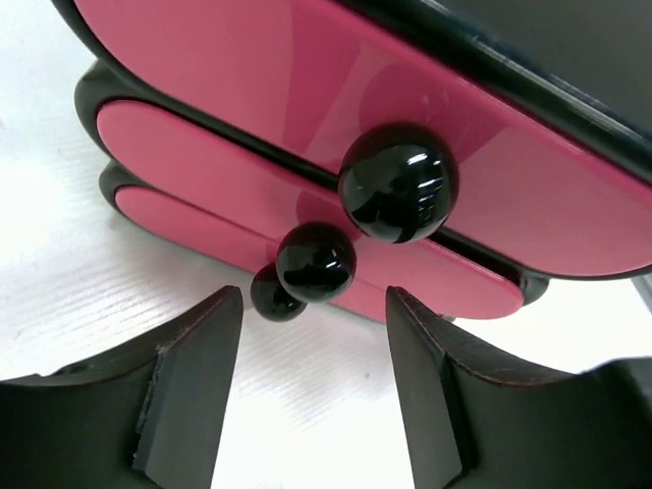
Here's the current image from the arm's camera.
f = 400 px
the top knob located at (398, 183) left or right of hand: right
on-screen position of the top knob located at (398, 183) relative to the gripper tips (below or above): above
